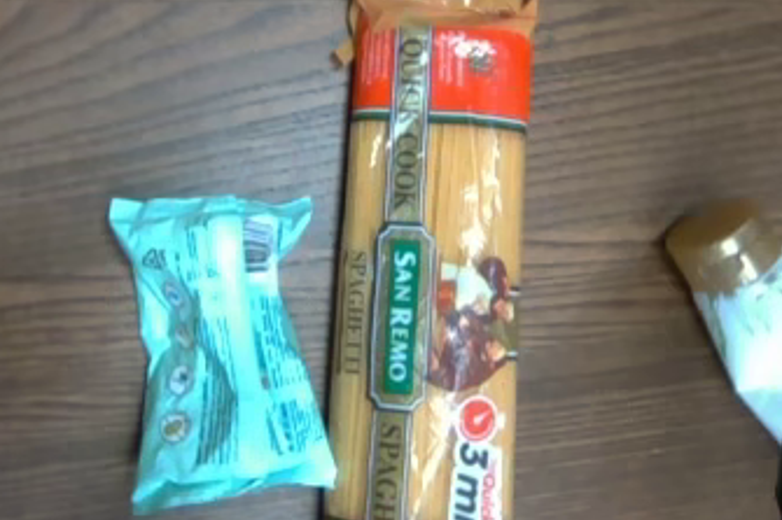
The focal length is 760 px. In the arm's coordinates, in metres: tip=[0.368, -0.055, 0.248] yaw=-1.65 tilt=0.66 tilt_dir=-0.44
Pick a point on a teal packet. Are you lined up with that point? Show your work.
Teal packet: at (234, 427)
Where the gripper would land if lowered vertically: (219, 337)
Gap right in the image ≈ 0.007 m
Gap up in the image ≈ -0.036 m
Image right, in the arm's axes = (cos(yaw), sin(yaw)) = (cos(-1.65), sin(-1.65)) = (-0.079, -0.997)
Image up, in the arm's axes = (-sin(yaw), cos(yaw)) = (0.997, -0.079)
Move = gap right × image right + gap up × image up = 0.007 × (-0.079, -0.997) + (-0.036) × (0.997, -0.079) = (-0.036, -0.004) m
Target = tip + move = (0.368, -0.055) + (-0.036, -0.004) = (0.332, -0.059) m
Distance to move = √((-0.036)² + (-0.004)²) = 0.036 m
Lined up (within 0.02 m)? 0.036 ≥ 0.02, so no
